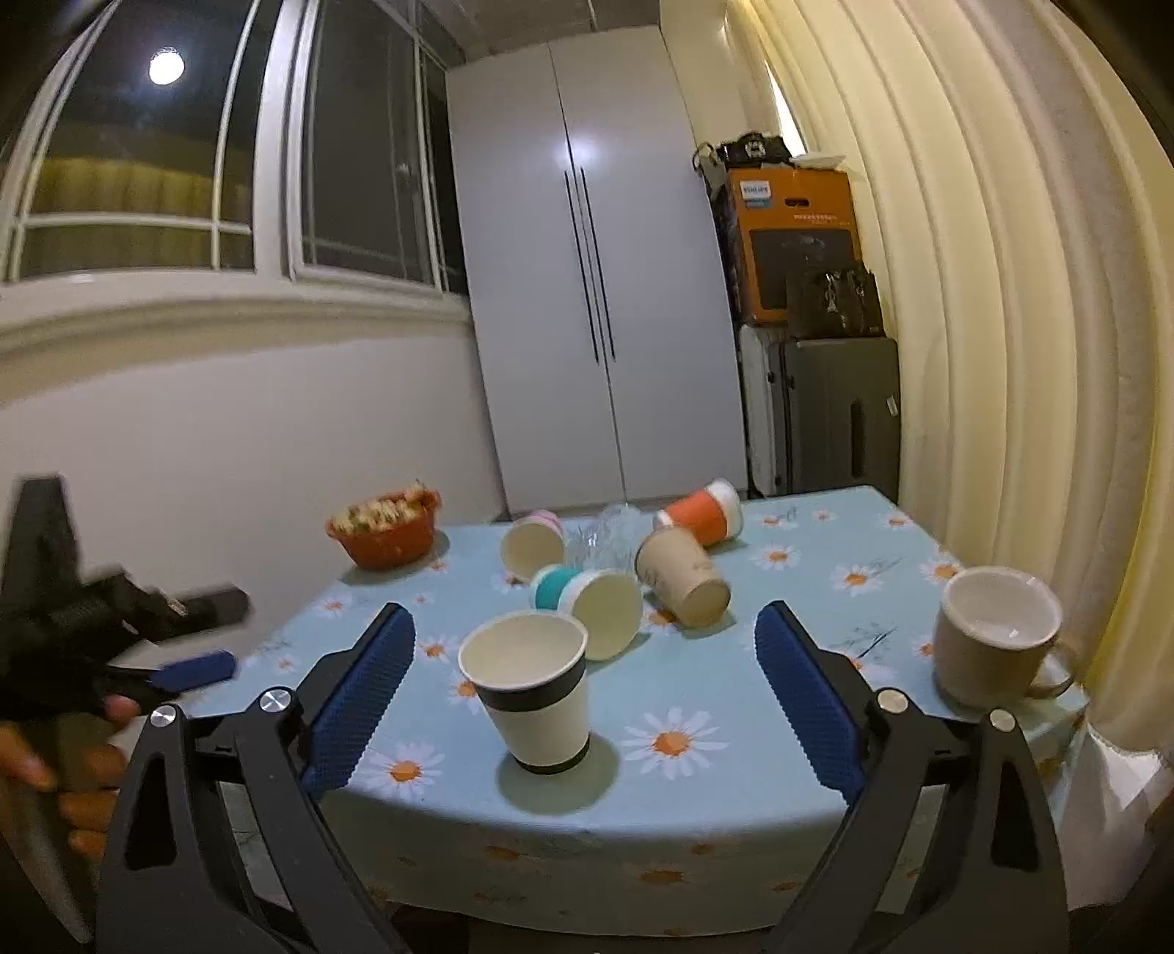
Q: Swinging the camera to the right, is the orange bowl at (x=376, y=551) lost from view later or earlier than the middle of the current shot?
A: earlier
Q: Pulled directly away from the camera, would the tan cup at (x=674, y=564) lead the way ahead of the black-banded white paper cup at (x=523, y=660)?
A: yes
